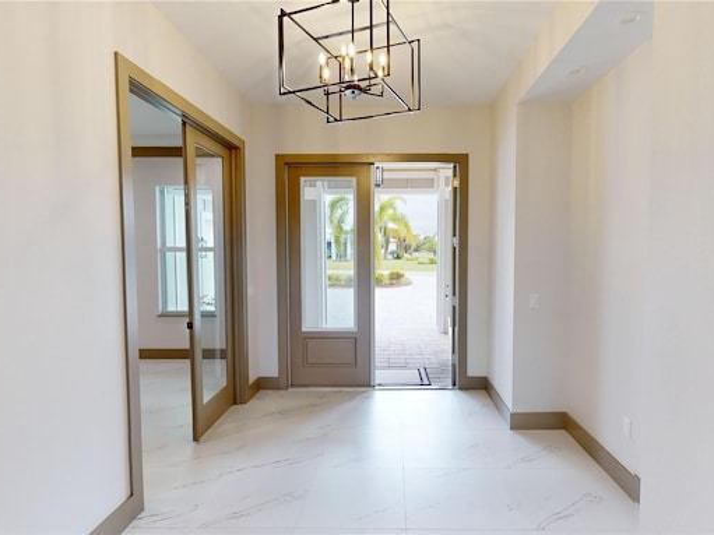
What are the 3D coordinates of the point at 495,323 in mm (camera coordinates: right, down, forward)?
(1324, 533, 3941)

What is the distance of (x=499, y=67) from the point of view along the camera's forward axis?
10.5 feet

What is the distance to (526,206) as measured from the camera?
3245mm

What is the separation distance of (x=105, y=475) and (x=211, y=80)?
272 centimetres

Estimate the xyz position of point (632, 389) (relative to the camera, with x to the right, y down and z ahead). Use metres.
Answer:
(1.63, 0.72, 2.42)

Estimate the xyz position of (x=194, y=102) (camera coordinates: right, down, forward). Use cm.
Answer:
(-114, -116, 292)

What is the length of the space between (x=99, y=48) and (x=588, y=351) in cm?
347

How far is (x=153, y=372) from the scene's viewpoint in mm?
5039

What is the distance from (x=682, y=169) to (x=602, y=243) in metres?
1.60

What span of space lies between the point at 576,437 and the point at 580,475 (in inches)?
20.7

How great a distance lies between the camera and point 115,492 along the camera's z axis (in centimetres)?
211

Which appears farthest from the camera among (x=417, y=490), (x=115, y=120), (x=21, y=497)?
(x=417, y=490)

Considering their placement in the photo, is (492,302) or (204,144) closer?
(204,144)

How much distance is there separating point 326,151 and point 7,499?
3427 millimetres

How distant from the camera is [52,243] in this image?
1.69 m

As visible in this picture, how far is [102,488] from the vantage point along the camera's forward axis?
2013mm

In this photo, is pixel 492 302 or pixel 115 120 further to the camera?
pixel 492 302

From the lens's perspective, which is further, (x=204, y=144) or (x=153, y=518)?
(x=204, y=144)

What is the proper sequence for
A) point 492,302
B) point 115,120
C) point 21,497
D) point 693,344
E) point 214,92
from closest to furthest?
point 693,344 → point 21,497 → point 115,120 → point 214,92 → point 492,302

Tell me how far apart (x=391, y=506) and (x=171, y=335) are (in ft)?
13.6

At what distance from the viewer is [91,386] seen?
1.93m

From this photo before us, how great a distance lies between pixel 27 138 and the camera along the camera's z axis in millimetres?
1576

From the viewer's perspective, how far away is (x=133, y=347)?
223cm
